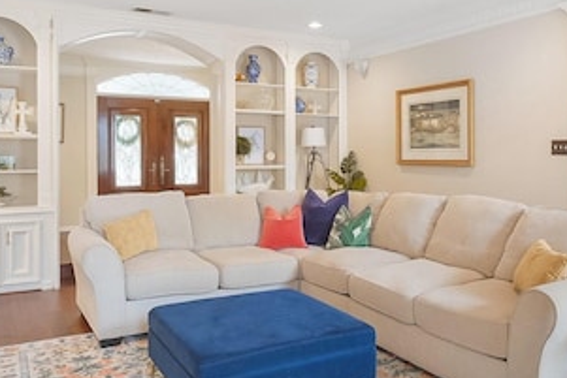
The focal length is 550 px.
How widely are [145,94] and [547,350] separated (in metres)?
7.00

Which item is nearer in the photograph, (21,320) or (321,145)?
(21,320)

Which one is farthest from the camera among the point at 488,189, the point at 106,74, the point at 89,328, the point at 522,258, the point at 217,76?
the point at 106,74

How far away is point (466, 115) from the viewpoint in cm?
506

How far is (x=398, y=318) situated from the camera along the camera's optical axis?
316 cm

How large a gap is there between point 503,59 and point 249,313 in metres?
3.29

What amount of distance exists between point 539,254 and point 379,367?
3.64 feet

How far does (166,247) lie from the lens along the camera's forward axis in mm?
4338

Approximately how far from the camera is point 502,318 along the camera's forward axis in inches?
101

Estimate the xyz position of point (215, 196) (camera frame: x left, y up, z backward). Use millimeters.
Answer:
(574, -55, -4790)

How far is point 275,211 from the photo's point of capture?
4687mm

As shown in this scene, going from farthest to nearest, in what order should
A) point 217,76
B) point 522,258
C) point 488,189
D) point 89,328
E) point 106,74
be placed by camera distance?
point 106,74 > point 217,76 > point 488,189 > point 89,328 > point 522,258

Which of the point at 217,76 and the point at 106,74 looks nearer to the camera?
the point at 217,76

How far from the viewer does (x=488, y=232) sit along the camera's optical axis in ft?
11.4

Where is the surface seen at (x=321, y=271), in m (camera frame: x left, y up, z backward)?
(-0.27, -0.57, -3.91)

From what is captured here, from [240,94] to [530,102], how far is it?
327cm

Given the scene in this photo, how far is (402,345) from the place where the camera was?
124 inches

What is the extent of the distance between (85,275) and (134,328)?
0.46m

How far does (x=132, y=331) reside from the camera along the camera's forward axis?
12.1 ft

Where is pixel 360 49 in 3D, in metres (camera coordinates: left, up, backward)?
(-0.92, 1.66, -6.42)

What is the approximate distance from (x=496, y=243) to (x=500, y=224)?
0.43 ft

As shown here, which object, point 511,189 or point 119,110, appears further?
point 119,110

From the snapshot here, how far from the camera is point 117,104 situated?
26.4ft
